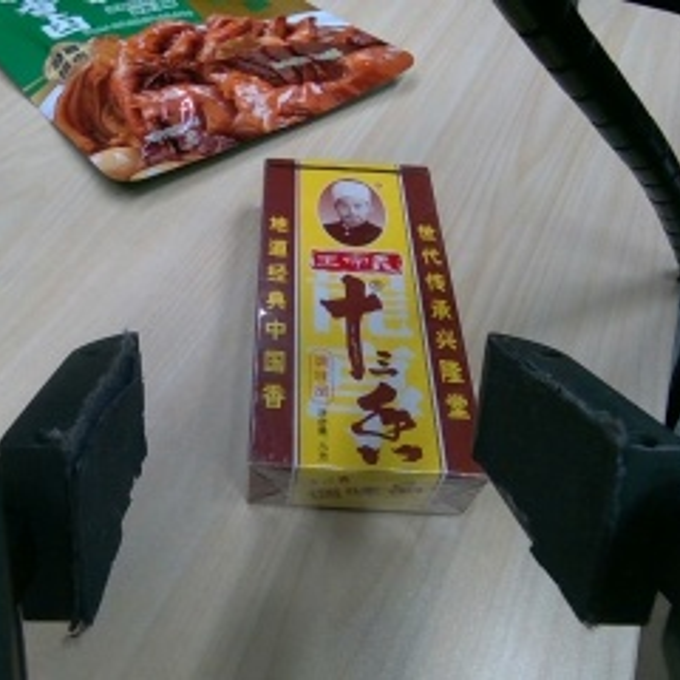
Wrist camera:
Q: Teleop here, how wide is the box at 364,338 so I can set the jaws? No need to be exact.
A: ~6 centimeters.
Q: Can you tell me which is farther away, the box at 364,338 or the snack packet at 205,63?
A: The snack packet.
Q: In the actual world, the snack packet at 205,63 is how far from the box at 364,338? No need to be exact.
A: ~17 centimeters.
